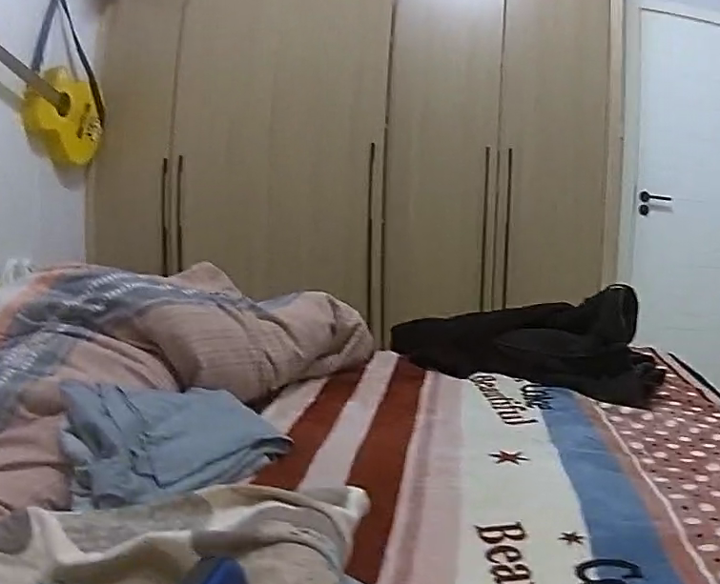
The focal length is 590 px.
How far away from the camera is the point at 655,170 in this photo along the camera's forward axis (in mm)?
2531

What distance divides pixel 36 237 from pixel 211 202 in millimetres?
713

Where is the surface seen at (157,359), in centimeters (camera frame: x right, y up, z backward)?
(-33.6, -9.9, -92.3)

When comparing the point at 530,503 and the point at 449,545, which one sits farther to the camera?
the point at 530,503

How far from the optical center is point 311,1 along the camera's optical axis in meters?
2.099

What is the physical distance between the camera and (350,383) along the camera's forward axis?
1.176 m

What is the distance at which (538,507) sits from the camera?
0.616m

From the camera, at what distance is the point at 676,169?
99.01 inches

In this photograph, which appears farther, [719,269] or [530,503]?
[719,269]

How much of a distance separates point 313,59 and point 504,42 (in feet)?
2.333

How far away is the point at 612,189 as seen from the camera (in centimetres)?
205.2

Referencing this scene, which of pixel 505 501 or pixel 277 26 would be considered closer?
pixel 505 501

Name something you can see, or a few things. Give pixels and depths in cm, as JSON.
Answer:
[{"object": "wardrobe", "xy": [386, 110], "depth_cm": 211.6}]

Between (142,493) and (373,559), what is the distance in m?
0.322

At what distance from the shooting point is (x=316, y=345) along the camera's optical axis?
1.185 metres

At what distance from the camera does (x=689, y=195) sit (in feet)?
8.271

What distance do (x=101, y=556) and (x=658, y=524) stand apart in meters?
0.556

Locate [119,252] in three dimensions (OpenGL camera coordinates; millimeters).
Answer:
(-1018, 192, -2324)
